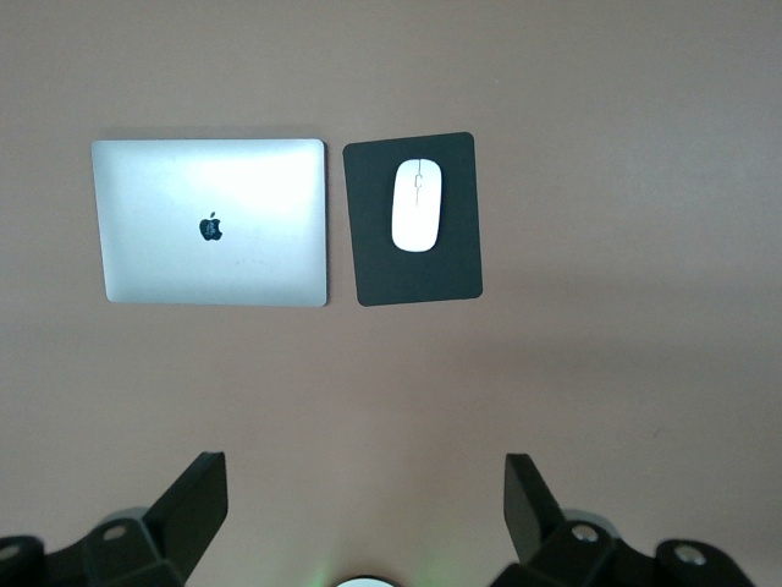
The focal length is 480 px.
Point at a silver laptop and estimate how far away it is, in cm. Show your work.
Pixel: (208, 220)
Edge pixels: (99, 222), (325, 222)
Size in the image = 325 - 99 = 226 px
Physical size ≈ 30.4 cm
Depth = focal length · physical size / size in the image = 480 · 30.4 / 226 = 64.6 cm
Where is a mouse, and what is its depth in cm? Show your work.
Pixel: (419, 176)
Edge pixels: (413, 251), (420, 159)
Size in the image = √((420 - 413)² + (251 - 159)²) = 92 px
Physical size ≈ 11.4 cm
Depth = focal length · physical size / size in the image = 480 · 11.4 / 92 = 59.5 cm
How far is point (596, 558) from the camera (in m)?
0.096
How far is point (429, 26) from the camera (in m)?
0.563
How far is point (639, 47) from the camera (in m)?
0.555
